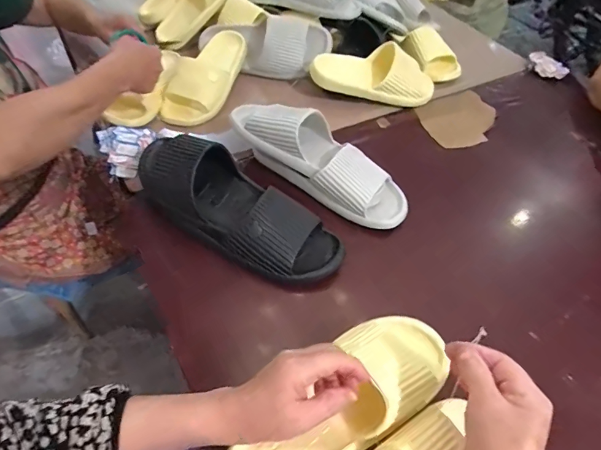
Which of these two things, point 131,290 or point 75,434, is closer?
point 75,434

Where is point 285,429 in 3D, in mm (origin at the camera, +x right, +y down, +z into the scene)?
(-14, 173, 330)

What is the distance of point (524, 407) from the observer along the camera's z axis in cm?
32.3

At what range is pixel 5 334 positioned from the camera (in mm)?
1222

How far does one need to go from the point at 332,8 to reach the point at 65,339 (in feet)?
3.92

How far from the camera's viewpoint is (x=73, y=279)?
0.82 meters

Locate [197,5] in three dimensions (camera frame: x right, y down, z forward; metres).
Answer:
(-0.241, -0.513, 0.895)

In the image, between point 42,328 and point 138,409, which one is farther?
point 42,328

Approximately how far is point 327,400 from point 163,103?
595mm

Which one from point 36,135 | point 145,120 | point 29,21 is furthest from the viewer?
point 29,21

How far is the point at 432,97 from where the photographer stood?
0.85 metres

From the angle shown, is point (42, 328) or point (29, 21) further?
point (42, 328)

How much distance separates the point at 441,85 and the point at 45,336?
4.376ft

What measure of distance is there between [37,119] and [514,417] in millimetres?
590

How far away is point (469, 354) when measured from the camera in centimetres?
36.1

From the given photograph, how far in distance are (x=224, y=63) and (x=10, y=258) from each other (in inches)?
23.10

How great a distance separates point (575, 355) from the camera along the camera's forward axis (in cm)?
56.7

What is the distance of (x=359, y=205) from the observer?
58.7 cm

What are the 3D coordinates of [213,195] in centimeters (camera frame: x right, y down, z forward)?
(-12.9, -4.4, 56.6)

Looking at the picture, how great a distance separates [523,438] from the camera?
313mm

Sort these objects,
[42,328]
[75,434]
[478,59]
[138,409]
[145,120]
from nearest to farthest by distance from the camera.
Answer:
[75,434] < [138,409] < [145,120] < [478,59] < [42,328]

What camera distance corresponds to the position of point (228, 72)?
763 millimetres

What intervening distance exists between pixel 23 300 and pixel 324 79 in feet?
3.93
